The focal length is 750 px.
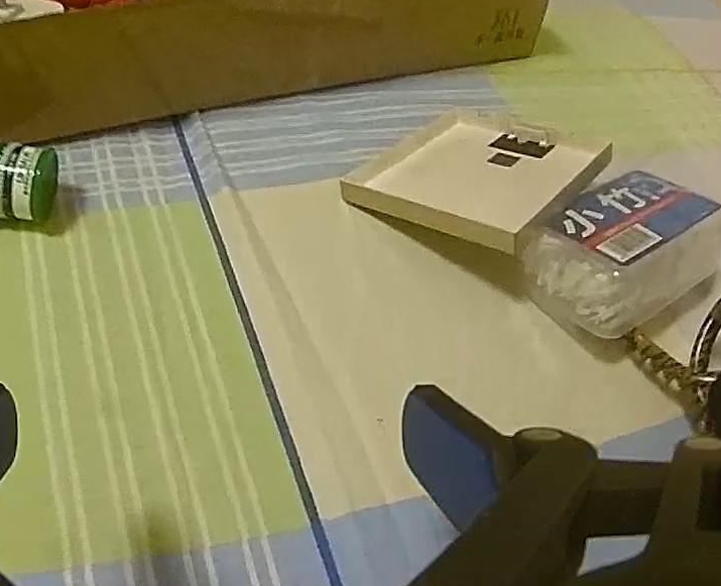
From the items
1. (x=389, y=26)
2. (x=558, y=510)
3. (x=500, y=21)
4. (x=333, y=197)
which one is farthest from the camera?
(x=500, y=21)

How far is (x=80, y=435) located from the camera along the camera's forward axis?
22.5 cm

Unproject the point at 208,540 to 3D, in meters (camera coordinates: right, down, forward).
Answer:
(-0.042, 0.074, 0.212)

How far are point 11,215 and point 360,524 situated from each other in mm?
171

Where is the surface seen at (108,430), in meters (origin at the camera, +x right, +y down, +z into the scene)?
(-0.079, 0.045, 0.228)

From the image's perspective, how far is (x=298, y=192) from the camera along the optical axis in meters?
0.313

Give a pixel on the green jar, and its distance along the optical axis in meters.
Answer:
(11,184), 0.255 meters

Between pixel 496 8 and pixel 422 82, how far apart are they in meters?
0.057

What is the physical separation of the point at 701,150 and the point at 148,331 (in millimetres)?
314

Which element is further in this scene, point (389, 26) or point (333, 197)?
point (389, 26)

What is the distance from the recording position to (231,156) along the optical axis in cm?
31.9

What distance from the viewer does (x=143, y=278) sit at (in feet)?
0.886

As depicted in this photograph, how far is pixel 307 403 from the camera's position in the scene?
0.250 m

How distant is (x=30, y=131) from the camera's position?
0.293 meters

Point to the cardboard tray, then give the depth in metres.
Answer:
(233,57), 0.318 metres

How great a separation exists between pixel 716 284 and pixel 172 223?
24.4cm

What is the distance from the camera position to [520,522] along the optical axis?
82 mm

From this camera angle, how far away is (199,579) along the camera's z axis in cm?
20.4

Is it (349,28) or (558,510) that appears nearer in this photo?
(558,510)
